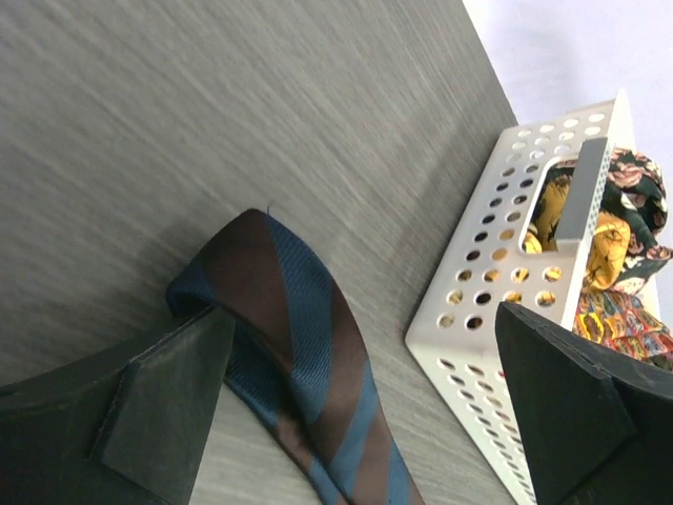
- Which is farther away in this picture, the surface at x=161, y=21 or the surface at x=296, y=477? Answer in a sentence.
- My answer is the surface at x=296, y=477.
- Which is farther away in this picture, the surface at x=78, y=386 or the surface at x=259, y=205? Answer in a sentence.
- My answer is the surface at x=259, y=205.
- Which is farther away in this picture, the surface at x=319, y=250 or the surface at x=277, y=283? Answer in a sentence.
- My answer is the surface at x=319, y=250.
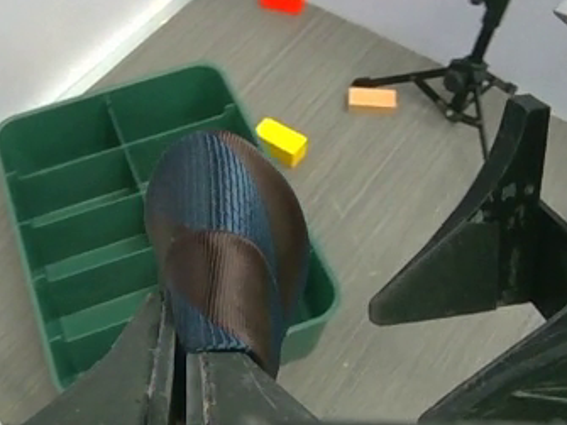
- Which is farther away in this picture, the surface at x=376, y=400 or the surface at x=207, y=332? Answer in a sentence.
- My answer is the surface at x=376, y=400.
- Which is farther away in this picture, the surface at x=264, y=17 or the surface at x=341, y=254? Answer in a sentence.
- My answer is the surface at x=264, y=17.
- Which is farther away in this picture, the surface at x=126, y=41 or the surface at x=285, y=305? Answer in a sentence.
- My answer is the surface at x=126, y=41.
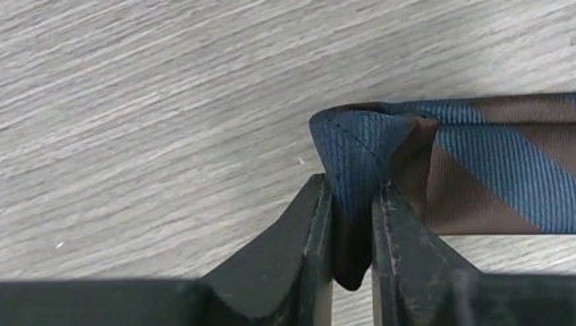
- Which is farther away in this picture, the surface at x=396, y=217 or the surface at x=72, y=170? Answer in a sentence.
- My answer is the surface at x=72, y=170.
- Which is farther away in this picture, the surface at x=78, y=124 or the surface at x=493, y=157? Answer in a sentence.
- My answer is the surface at x=78, y=124.
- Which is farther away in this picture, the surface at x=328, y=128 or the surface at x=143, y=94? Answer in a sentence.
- My answer is the surface at x=143, y=94.
